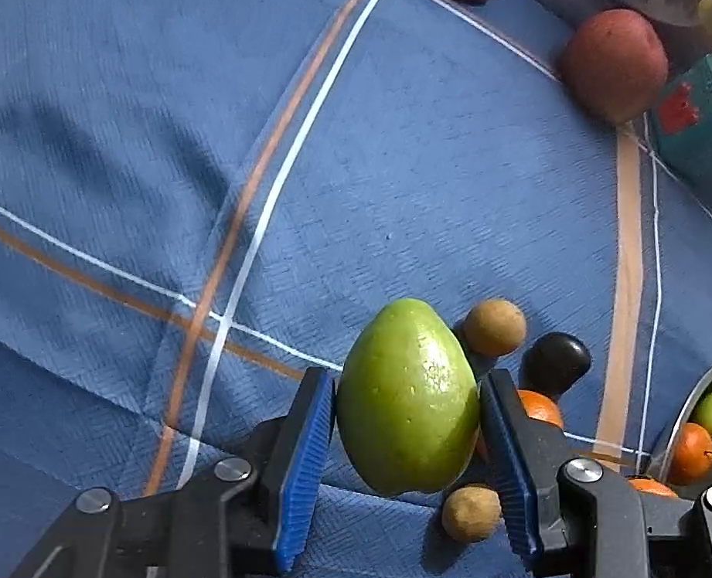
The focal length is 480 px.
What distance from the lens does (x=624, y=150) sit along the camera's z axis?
0.288 meters

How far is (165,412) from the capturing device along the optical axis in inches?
5.88

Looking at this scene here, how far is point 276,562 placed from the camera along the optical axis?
0.224 feet

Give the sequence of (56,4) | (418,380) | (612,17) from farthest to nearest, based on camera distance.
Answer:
(612,17)
(56,4)
(418,380)

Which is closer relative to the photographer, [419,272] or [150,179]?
[150,179]

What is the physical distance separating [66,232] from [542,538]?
6.65 inches

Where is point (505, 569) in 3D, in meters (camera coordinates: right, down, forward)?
(0.064, 0.130, 0.182)

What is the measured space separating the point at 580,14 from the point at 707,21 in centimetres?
11.5

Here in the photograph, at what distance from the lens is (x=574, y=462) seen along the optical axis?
0.254ft

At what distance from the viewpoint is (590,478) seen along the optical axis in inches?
2.77

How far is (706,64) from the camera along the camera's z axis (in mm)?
265

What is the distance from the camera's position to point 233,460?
0.084 m

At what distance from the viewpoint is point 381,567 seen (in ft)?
0.538

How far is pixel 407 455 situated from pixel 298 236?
0.101 meters

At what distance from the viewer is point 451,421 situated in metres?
0.112

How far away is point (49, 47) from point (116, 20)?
0.112ft

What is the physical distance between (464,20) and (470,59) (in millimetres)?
34

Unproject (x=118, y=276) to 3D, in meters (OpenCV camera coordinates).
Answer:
(-0.084, -0.003, 0.153)

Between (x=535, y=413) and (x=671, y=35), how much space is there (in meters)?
0.340

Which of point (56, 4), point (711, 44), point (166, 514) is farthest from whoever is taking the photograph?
point (711, 44)

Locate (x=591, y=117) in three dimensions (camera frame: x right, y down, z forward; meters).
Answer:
(0.161, -0.116, 0.281)

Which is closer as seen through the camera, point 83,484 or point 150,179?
point 83,484

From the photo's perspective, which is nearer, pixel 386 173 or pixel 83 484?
pixel 83 484
